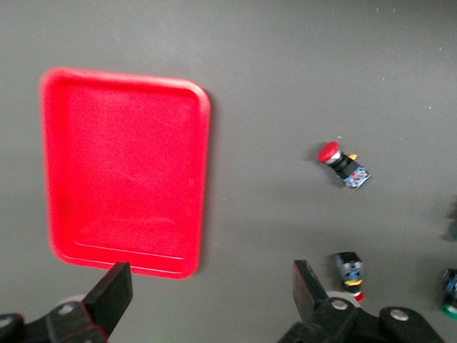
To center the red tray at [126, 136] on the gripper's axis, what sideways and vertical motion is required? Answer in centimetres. left 16.5 cm, up 10.0 cm
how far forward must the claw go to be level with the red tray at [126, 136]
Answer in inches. 12.1 in
